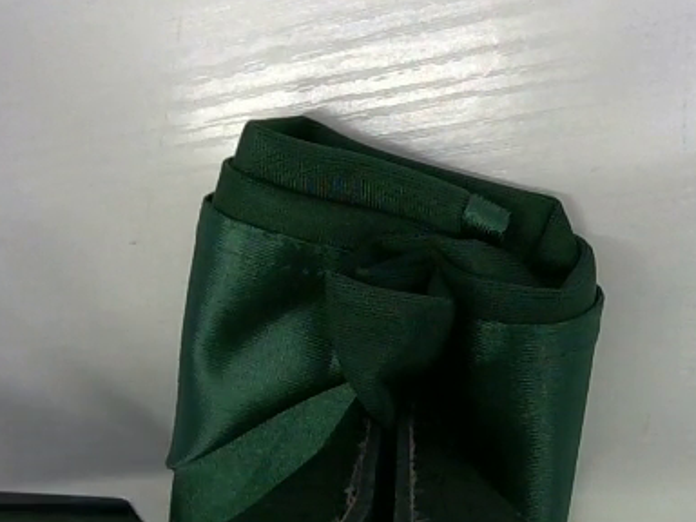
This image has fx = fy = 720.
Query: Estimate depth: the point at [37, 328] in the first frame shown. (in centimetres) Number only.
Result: 18.4
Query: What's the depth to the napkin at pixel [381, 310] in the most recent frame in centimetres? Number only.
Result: 12.5
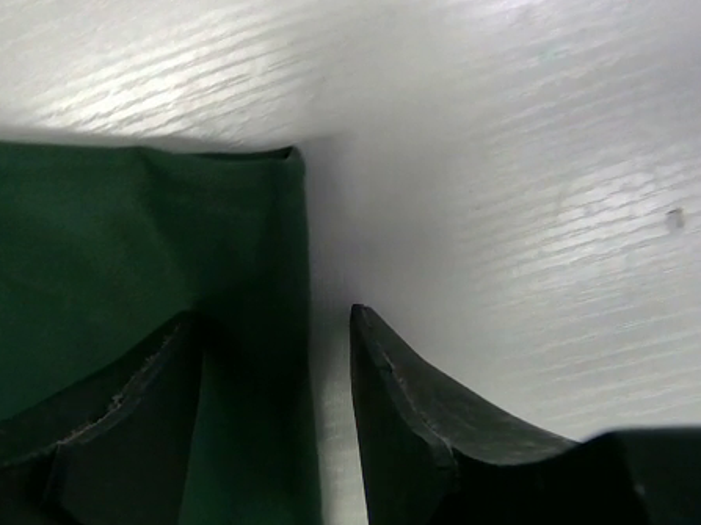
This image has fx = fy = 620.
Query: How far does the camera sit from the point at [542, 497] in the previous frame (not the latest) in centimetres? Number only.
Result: 13.2
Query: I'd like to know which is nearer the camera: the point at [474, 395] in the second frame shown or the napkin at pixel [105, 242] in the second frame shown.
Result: point at [474, 395] in the second frame shown
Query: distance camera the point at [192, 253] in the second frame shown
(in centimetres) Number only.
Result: 14.4
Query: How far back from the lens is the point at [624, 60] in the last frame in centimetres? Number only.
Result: 13.1
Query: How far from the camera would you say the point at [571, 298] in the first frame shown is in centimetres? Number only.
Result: 12.4
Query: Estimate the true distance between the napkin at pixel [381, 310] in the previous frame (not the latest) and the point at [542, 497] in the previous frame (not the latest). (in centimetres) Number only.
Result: 4.9
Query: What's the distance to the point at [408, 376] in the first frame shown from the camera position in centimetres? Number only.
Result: 12.9
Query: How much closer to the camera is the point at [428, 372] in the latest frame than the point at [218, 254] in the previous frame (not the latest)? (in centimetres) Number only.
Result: 3.9
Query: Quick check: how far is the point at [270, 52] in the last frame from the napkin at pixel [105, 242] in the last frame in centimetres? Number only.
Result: 5.9
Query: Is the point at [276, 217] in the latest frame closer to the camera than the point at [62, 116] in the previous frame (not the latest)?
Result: Yes
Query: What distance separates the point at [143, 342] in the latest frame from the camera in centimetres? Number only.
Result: 11.7
